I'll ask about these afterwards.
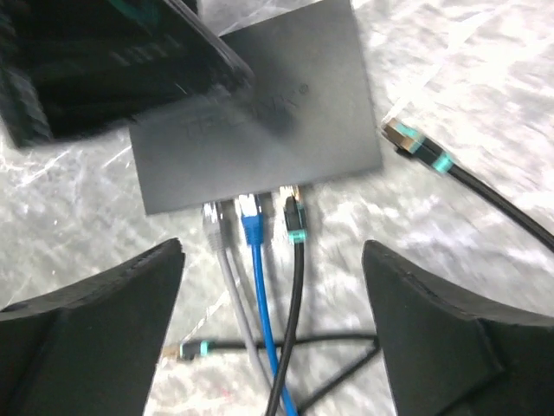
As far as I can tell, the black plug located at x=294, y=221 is 21.2 cm from the camera.
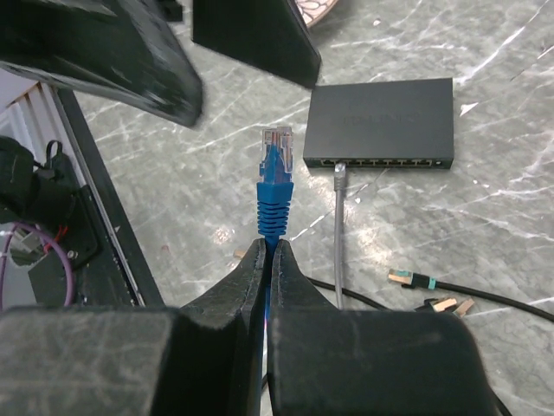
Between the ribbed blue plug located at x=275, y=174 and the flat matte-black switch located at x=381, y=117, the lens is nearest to the ribbed blue plug.
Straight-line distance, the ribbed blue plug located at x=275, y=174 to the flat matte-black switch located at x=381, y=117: 28.4 cm.
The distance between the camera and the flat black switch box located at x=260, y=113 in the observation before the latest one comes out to 20.4 cm.
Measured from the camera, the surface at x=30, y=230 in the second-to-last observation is 29.7 cm away.
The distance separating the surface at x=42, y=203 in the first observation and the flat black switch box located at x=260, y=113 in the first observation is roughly 21.9 cm.
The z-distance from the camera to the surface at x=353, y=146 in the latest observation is 37.6 cm.
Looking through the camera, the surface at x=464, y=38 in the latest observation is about 41.1 cm away.
